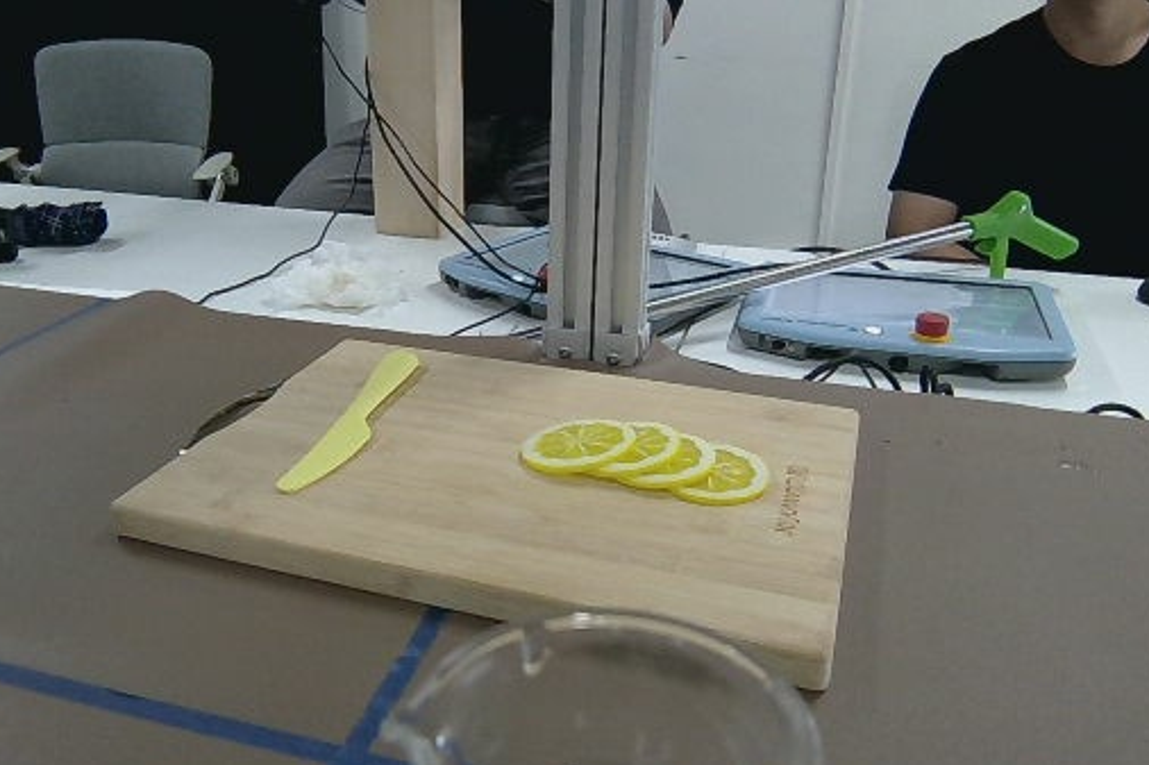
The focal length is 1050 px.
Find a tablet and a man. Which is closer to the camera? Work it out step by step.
Tablet: pixel (854, 314), depth ~ 102.6 cm
Man: pixel (1091, 105), depth ~ 148.2 cm
Depths: 102.6 < 148.2
Answer: tablet
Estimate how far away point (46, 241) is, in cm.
133.0
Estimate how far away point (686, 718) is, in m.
0.156
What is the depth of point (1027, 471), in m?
0.571
